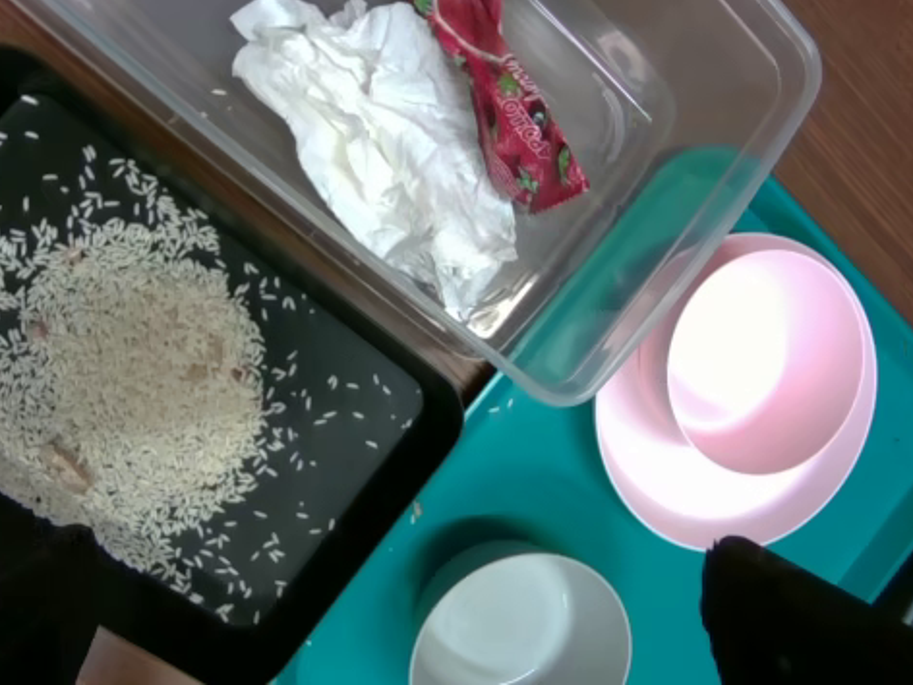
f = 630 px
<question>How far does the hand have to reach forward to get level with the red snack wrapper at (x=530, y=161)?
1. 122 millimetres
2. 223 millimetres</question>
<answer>2</answer>
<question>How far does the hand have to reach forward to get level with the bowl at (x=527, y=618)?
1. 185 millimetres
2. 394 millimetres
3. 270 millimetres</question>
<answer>1</answer>
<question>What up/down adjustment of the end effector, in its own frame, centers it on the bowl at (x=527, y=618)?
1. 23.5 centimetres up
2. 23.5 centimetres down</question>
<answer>2</answer>
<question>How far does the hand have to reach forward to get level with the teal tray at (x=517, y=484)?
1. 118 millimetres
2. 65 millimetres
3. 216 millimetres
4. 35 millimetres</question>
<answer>3</answer>
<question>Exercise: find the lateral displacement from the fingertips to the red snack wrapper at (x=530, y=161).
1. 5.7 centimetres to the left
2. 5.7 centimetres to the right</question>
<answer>2</answer>
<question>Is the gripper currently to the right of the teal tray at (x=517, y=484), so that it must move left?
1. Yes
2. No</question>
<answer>2</answer>
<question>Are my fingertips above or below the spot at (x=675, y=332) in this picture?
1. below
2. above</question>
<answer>1</answer>
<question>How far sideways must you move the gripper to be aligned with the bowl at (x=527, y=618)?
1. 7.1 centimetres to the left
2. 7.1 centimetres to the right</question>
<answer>2</answer>
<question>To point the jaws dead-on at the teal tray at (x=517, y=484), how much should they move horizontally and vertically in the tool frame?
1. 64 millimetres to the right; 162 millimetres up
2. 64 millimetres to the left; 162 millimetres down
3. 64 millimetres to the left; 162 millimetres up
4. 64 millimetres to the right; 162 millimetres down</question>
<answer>4</answer>
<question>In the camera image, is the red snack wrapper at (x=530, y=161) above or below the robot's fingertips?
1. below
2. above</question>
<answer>2</answer>
